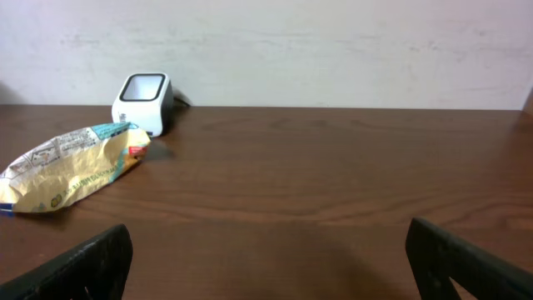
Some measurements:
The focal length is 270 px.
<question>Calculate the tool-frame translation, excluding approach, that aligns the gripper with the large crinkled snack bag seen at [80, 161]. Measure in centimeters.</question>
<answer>23.9 cm to the left / 8.7 cm down</answer>
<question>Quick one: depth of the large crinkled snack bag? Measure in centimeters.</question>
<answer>34.6 cm</answer>
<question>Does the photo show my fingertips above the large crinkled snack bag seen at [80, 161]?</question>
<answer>no</answer>
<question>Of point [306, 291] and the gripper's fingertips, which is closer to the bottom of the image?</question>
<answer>point [306, 291]</answer>
